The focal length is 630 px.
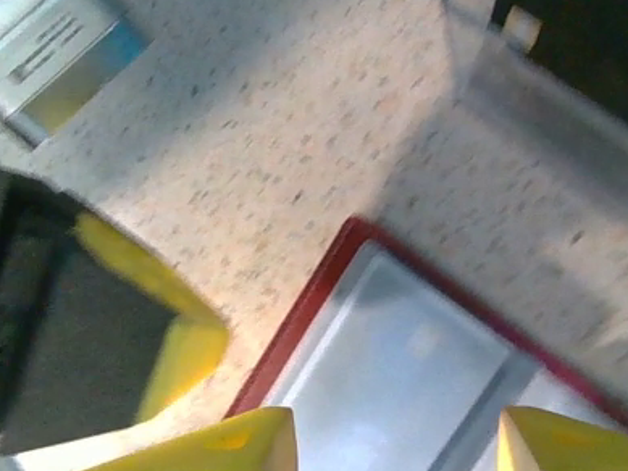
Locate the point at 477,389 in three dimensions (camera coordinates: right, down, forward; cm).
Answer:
(4.9, 4.7, 18.9)

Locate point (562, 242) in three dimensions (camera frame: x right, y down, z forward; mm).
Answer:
(77, 2, 188)

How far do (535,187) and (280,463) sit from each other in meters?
0.140

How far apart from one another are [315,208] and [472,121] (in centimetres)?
6.7

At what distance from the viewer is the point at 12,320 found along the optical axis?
0.169 metres

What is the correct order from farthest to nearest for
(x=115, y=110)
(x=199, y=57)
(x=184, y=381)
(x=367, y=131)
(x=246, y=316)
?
(x=115, y=110) → (x=199, y=57) → (x=246, y=316) → (x=367, y=131) → (x=184, y=381)

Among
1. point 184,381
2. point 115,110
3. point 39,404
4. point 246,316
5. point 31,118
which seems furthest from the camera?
point 115,110

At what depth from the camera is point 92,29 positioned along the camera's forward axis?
0.153 meters

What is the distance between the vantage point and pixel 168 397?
19.3 cm

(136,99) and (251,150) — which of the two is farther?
(136,99)

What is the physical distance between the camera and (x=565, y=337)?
0.186 m

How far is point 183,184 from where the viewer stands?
27.5 cm

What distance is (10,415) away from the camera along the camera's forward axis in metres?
0.175

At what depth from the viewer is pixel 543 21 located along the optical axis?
0.164 meters

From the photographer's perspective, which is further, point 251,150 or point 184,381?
point 251,150

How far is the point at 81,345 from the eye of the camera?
0.176 m

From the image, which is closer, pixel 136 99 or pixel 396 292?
pixel 396 292

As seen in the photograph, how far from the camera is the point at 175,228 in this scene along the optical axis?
27.6 centimetres

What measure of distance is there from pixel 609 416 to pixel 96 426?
0.146 m

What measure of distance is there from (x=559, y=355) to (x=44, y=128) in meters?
0.154

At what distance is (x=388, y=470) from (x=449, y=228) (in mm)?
80

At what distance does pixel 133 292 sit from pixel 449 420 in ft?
0.329

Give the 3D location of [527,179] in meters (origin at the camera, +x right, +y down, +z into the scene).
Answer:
(0.068, -0.018, 0.195)
